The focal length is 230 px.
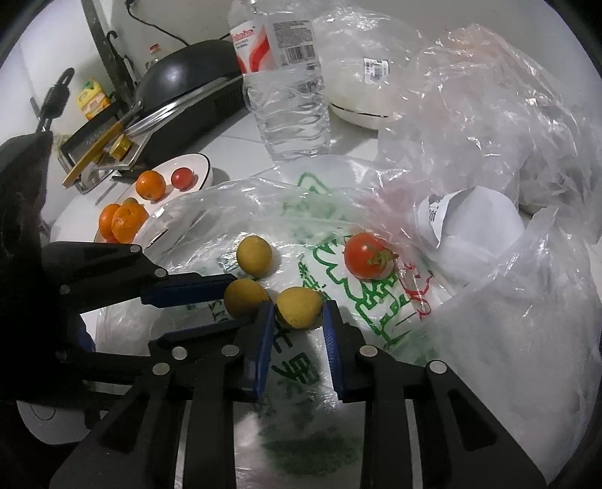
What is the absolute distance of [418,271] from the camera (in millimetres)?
112

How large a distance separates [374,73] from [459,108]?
6.55 inches

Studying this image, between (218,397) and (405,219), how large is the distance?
4.10 inches

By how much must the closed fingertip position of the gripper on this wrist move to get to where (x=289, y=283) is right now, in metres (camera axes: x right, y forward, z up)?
(-0.007, 0.021, 0.012)

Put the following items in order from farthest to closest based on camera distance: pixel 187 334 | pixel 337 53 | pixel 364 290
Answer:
pixel 337 53
pixel 364 290
pixel 187 334

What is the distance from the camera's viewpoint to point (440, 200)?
9.1cm

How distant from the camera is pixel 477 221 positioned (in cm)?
9.0

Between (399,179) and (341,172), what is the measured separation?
1.61 inches

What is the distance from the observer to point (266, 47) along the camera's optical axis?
0.402 feet

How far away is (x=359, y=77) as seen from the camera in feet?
0.67

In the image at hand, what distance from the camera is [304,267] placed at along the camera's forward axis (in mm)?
155

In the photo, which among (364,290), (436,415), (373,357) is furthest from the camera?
(364,290)

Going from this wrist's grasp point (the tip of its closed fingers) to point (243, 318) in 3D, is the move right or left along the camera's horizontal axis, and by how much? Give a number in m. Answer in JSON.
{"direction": "left", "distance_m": 0.030}

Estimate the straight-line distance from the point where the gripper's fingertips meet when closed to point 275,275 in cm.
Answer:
3.6

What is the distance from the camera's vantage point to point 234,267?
0.556ft

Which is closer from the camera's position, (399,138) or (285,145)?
(399,138)

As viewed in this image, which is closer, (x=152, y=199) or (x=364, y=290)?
(x=364, y=290)

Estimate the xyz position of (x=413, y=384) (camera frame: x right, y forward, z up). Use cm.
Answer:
(3.9, 6.1, -4.7)

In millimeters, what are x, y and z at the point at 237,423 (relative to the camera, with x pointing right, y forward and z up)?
(-34, 100, -101)

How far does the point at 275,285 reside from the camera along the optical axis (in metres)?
0.15

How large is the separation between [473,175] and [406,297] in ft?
0.26

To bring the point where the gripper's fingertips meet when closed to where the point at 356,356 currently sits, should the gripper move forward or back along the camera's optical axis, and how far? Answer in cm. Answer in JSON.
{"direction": "back", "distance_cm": 5.3}

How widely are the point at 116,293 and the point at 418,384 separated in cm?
14.9

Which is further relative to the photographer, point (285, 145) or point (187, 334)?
point (285, 145)

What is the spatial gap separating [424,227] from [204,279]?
11.9cm

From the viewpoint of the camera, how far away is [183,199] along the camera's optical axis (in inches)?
5.78

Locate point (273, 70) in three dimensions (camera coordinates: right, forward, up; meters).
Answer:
(-0.019, 0.139, 0.133)
